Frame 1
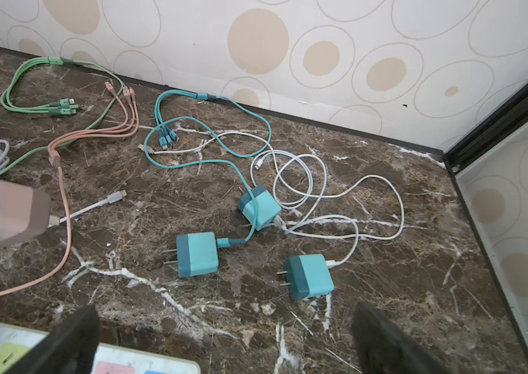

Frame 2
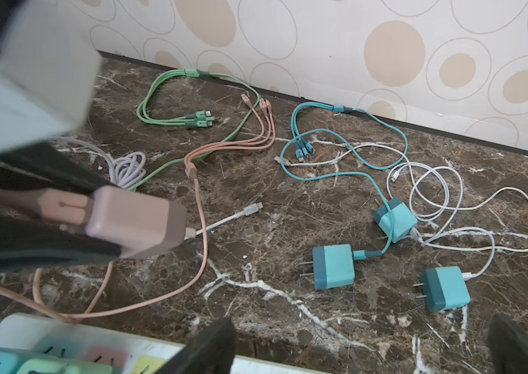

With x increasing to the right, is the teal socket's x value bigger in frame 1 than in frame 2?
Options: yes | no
no
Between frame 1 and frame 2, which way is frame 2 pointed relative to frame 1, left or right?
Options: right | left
left
